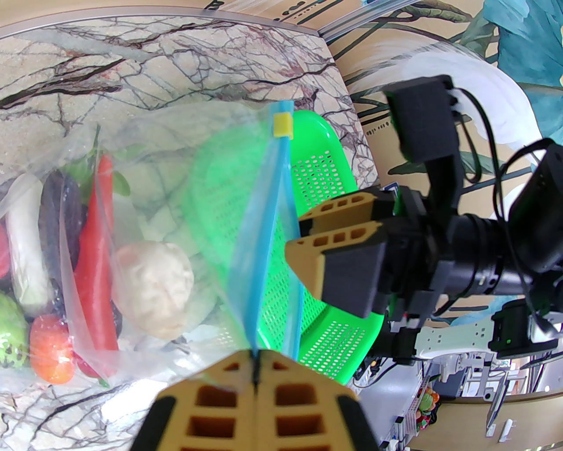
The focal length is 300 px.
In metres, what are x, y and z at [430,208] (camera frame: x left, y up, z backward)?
(-0.111, 0.005, -0.162)

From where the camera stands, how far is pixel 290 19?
575mm

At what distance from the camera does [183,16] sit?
377 millimetres

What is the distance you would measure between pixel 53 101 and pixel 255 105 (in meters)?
0.308

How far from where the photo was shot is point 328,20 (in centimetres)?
62.4

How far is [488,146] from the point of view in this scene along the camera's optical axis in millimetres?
531

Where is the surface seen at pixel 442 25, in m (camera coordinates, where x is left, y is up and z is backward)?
(-0.465, 0.475, -0.480)

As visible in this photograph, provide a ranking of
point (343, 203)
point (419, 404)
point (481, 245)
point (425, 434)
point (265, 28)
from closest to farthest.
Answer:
1. point (481, 245)
2. point (343, 203)
3. point (265, 28)
4. point (419, 404)
5. point (425, 434)

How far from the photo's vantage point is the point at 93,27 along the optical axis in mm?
276

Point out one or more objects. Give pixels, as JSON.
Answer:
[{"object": "zipper", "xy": [259, 264]}]

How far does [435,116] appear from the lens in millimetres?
118

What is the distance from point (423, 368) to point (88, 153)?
1.282 meters

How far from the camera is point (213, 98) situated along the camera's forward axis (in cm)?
39.7

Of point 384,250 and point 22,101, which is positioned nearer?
point 384,250

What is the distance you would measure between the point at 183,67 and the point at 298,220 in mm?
297

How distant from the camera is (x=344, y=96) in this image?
67.2 cm

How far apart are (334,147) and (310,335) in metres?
0.301

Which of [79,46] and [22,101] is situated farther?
[79,46]
